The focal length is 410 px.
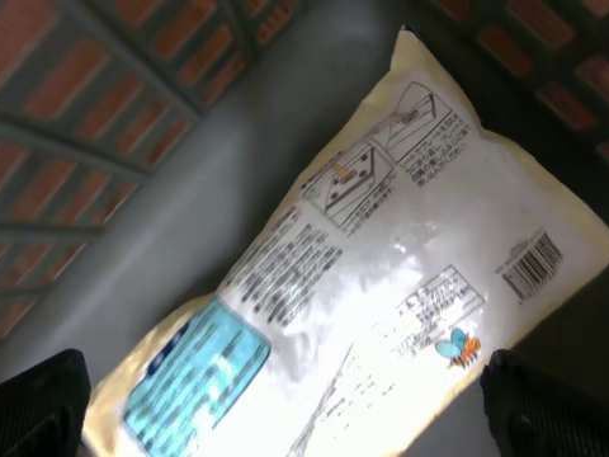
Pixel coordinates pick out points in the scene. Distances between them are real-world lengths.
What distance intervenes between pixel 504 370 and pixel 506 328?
88 mm

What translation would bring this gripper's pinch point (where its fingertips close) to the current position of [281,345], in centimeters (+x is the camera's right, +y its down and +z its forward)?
(-0.2, 0.8, 5.3)

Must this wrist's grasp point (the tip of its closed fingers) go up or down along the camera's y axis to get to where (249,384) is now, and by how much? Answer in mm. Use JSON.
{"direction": "down", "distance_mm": 21}

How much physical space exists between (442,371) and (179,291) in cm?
12.5

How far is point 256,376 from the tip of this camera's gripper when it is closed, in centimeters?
5.5

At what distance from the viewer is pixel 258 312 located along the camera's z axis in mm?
146

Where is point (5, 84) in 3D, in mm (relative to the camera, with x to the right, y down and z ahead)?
(-69, -33, 91)

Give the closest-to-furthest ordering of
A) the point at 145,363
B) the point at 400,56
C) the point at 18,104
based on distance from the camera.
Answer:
the point at 18,104 < the point at 145,363 < the point at 400,56

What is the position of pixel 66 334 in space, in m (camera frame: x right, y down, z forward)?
(-0.121, 0.054, 0.202)

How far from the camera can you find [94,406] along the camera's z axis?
153 millimetres

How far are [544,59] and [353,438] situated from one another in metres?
0.169

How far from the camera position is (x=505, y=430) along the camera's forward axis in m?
0.084

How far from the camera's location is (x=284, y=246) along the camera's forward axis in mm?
150

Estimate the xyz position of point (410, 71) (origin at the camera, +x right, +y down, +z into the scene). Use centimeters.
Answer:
(4.3, -6.3, 16.9)

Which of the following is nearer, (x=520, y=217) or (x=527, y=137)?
(x=520, y=217)

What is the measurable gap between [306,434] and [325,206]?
0.086m

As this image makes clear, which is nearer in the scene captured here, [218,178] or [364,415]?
[364,415]

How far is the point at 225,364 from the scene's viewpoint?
0.473 ft

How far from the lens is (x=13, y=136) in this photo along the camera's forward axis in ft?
0.340

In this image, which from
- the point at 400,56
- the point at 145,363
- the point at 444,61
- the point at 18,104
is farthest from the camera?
the point at 444,61

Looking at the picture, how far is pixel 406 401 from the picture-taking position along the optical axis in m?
0.165

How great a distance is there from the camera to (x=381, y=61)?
0.658 ft

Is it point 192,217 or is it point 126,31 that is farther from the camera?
point 192,217

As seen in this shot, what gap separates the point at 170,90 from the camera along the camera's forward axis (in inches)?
5.79

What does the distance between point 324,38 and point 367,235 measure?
0.103 m

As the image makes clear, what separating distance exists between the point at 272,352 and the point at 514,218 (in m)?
0.104

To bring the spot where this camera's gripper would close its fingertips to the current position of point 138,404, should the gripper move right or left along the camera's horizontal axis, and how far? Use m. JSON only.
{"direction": "left", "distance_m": 0.054}
